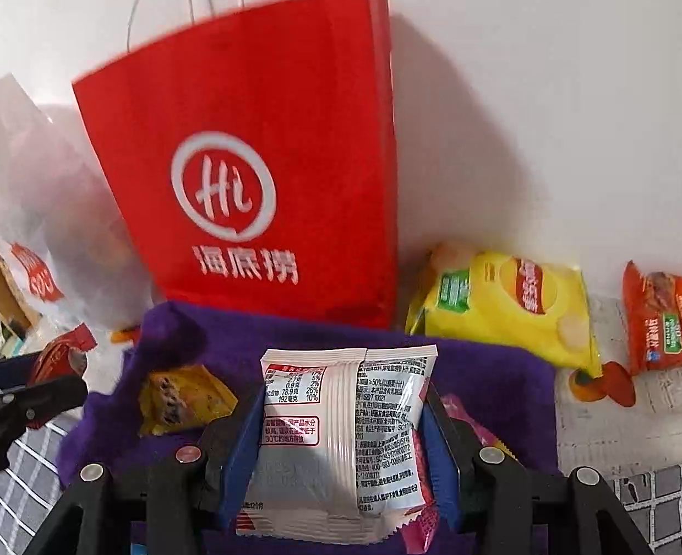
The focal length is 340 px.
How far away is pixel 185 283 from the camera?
294mm

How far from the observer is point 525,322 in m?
0.252

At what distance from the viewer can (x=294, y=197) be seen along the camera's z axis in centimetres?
21.0

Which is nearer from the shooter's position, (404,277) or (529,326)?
(529,326)

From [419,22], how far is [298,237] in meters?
0.192

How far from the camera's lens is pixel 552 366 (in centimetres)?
24.1

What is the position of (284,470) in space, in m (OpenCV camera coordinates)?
(-0.017, 0.059, 0.091)

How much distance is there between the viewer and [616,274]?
0.295 meters

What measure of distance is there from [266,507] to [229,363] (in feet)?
0.706

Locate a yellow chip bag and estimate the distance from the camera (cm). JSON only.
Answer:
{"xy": [511, 303], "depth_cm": 26.2}

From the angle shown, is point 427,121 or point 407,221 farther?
point 407,221

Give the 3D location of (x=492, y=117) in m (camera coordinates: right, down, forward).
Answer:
(0.124, -0.135, 0.239)

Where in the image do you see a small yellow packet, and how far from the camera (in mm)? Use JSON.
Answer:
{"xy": [184, 395], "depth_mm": 221}

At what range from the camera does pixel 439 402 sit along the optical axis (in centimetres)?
9.8

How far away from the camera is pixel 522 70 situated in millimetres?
204

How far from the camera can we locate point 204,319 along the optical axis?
0.301 meters

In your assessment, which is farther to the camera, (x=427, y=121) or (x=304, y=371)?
(x=427, y=121)

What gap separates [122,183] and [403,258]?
0.277 metres

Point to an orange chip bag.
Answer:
[675, 324]

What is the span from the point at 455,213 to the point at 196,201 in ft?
0.743
